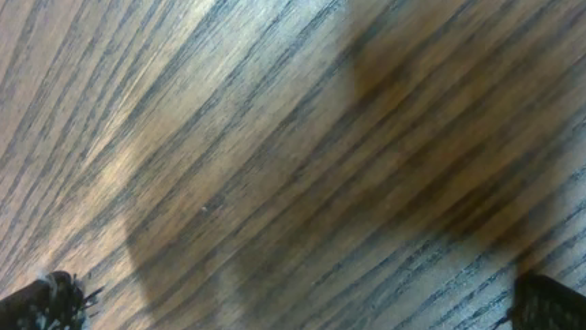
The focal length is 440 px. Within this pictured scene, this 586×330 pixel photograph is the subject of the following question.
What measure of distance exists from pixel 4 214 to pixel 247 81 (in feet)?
0.28

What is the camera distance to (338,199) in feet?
0.33

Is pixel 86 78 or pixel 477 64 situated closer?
pixel 477 64

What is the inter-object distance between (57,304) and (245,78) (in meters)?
0.06

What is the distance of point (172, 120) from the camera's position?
10.5cm

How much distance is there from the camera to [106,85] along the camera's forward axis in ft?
0.35

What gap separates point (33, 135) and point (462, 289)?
0.371 feet

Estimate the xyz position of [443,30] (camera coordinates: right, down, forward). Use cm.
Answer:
(2.9, -2.6, 8.4)

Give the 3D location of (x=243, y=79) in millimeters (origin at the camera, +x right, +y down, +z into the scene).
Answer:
(-11, -19, 97)

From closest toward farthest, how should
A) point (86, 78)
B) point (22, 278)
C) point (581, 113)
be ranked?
point (581, 113) < point (86, 78) < point (22, 278)

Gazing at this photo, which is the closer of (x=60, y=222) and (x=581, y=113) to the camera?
(x=581, y=113)

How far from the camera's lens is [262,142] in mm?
101

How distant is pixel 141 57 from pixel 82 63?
0.02 m

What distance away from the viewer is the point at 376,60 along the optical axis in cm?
8.9

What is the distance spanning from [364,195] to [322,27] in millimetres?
38

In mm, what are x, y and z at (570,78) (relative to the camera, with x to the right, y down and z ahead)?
(53, -16, 81)

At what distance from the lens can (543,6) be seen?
0.08 metres

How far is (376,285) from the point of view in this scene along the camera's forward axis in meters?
0.11

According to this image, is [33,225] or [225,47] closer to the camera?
[225,47]

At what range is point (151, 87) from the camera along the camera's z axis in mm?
103

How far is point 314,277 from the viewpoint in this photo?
11.0 cm

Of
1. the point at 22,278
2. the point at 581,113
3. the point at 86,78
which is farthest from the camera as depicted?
the point at 22,278

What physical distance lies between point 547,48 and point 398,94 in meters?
0.03
